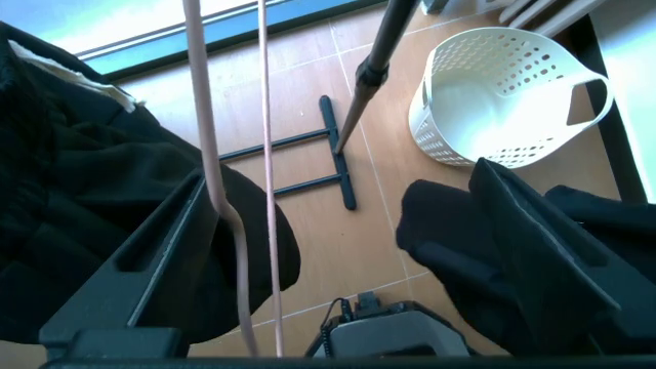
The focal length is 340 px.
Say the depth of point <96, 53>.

Approximately 116.9 cm

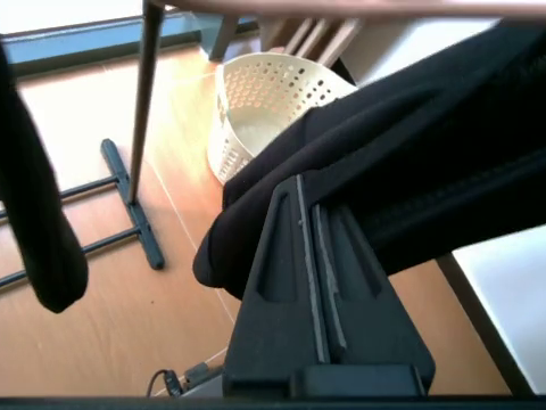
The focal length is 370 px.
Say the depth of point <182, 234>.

Approximately 112.3 cm

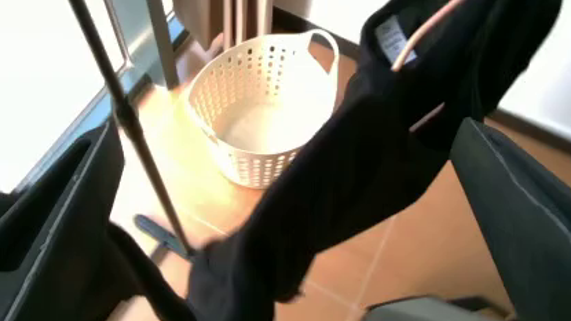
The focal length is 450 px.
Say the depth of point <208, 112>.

Approximately 141.0 cm

